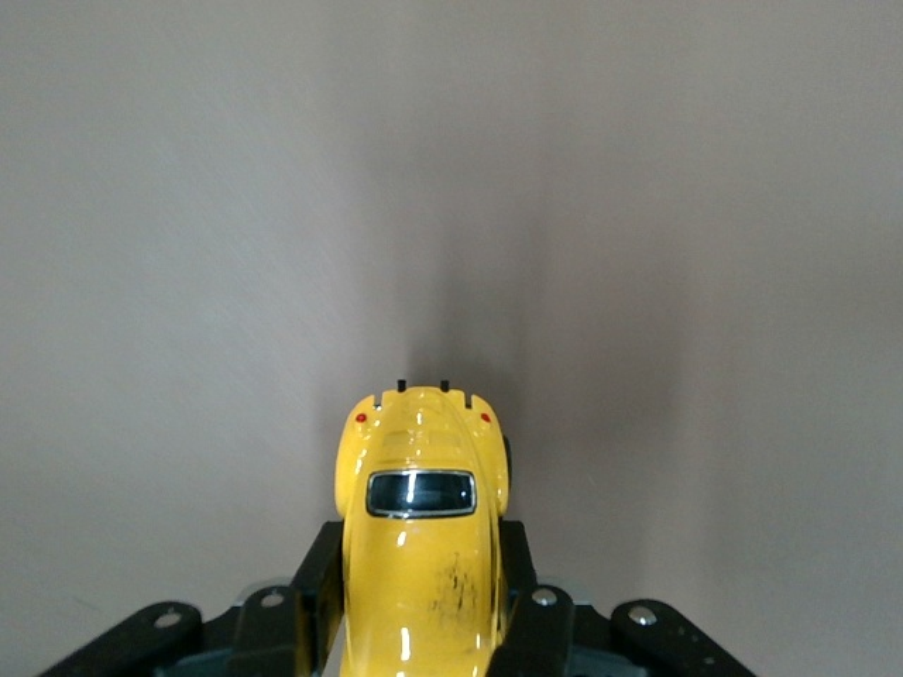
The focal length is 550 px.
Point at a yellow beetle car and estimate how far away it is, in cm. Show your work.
Location: (421, 464)
Edge pixels: (344, 528), (498, 528)
Size in pixels = 498 - 344 = 154 px
True size ≈ 3.8 cm
Depth = focal length · true size / size in pixels = 550 · 3.8 / 154 = 13.6 cm
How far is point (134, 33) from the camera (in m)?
0.197
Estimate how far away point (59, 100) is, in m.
0.196
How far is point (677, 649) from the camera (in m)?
0.097
